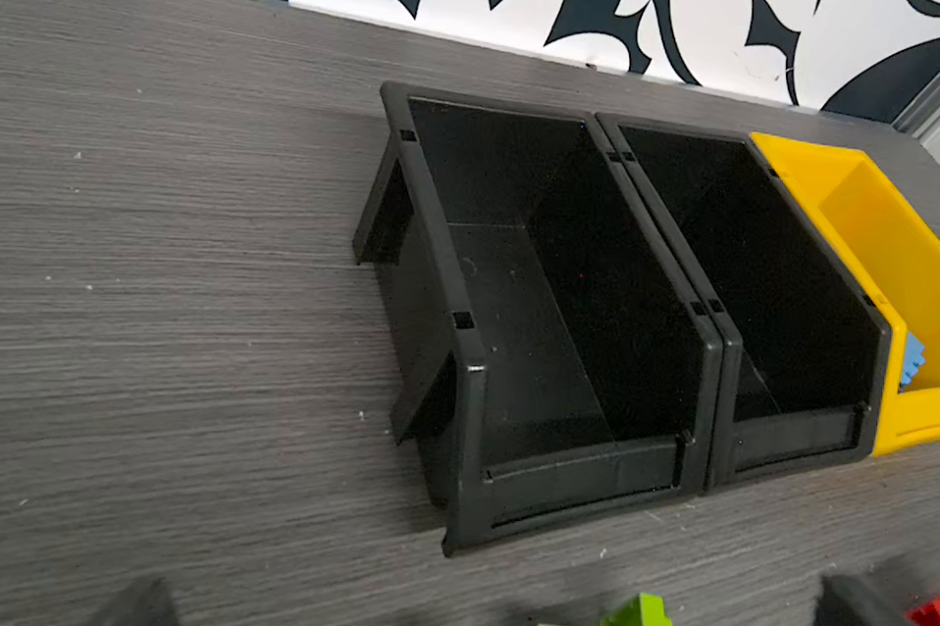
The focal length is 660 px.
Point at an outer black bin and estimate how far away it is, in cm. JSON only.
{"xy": [546, 312], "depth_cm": 36.0}
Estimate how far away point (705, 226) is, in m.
0.420
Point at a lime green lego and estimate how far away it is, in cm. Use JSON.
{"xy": [637, 623], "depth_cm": 23.8}
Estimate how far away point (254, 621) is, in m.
0.217
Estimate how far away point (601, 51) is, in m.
0.643
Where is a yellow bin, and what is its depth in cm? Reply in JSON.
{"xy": [931, 300], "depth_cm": 41.3}
